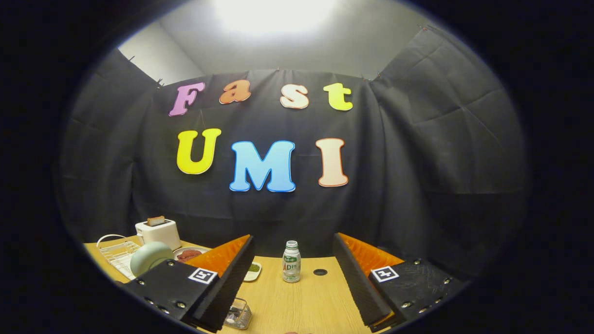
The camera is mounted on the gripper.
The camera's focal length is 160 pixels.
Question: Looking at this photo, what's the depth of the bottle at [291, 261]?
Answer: 0.410 meters.

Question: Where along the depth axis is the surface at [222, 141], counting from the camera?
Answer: 0.811 meters.

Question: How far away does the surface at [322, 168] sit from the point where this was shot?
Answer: 0.828 meters.

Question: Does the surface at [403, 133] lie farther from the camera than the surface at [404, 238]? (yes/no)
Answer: Yes.

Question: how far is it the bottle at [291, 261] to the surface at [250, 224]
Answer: 0.409 meters.

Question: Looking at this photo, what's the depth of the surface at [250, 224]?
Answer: 0.754 meters.

